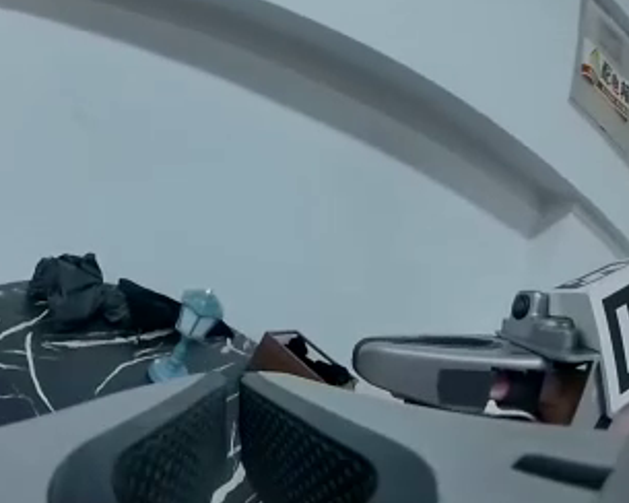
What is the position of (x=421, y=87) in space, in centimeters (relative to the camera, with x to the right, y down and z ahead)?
(27.3, -38.2, 70.3)

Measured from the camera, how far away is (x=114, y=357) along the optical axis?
0.46 m

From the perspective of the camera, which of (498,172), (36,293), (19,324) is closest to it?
(19,324)

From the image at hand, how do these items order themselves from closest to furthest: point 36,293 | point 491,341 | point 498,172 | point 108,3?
point 491,341, point 36,293, point 108,3, point 498,172

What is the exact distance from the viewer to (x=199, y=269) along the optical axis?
79.9 cm

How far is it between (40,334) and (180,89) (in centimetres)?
66.5

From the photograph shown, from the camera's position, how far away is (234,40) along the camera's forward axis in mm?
687

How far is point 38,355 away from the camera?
0.35 meters

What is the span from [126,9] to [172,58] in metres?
0.22

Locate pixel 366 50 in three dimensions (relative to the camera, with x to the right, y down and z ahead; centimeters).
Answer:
(13.6, -44.3, 63.4)

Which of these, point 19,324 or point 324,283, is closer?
point 19,324

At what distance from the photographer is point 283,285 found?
2.820ft

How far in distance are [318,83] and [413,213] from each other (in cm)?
44.0

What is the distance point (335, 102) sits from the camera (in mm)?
781

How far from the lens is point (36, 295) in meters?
0.43

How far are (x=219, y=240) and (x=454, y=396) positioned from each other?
0.72 meters

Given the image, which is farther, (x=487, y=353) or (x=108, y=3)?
(x=108, y=3)

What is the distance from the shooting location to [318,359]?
67.0 cm

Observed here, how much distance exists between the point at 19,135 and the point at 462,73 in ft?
3.96

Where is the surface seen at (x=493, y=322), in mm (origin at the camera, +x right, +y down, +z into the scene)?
(618, 244, 1052)

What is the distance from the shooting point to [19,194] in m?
0.64

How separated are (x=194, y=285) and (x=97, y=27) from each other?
80.0 centimetres

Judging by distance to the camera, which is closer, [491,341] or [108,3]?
[491,341]
